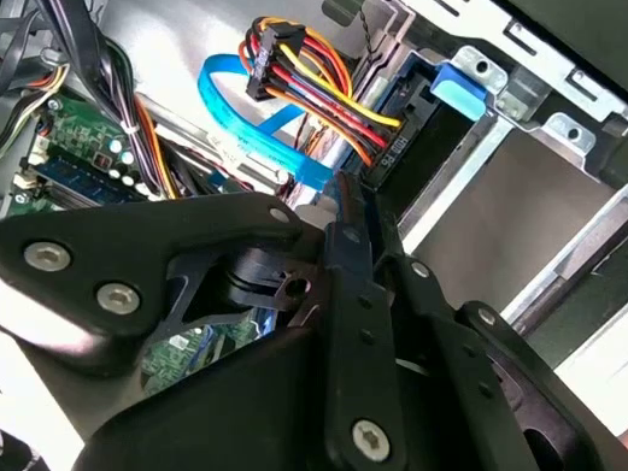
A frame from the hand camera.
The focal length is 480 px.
**Question:** Find the distance between point 141,331 and the camera. [m] Just the number.
**Answer:** 0.07

**Question:** Find the distance between point 353,24 and the camera. [m] Just the number.
**Answer:** 0.27

**Question:** Find the distance between point 569,5 and the camera. [m] Just the number.
**Answer:** 0.12

**Question:** Find the distance between point 422,271 and the camera. [m] Just the number.
**Answer:** 0.13

**Question:** Find the distance between point 52,425 and the camera. [m] Just the number.
**Answer:** 0.07

**Question:** Find the distance between point 362,360 and the camera. [m] Just the number.
**Answer:** 0.08

**Question:** Work out how far point 574,436 is from the camera's viewpoint. [m] Just the number.
**Answer:** 0.09

**Question:** How far is it from point 353,24 over to point 141,331? [m] Just the number.
**Answer:** 0.25

